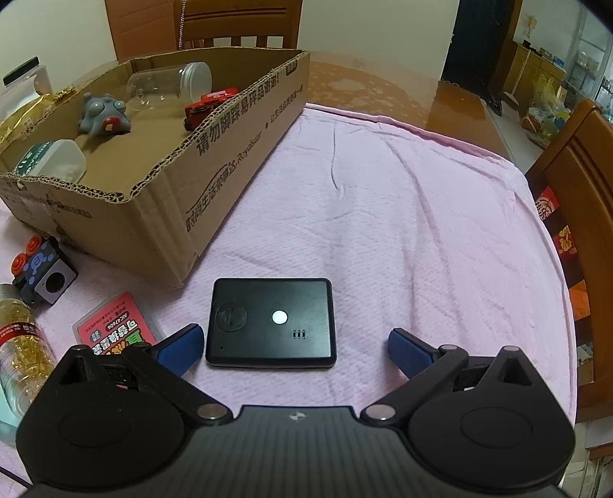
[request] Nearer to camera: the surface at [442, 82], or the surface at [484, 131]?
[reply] surface at [484, 131]
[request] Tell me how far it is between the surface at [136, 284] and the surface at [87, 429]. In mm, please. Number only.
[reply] 139
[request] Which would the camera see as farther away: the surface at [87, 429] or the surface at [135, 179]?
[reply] surface at [135, 179]
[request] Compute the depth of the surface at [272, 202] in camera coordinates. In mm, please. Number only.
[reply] 204
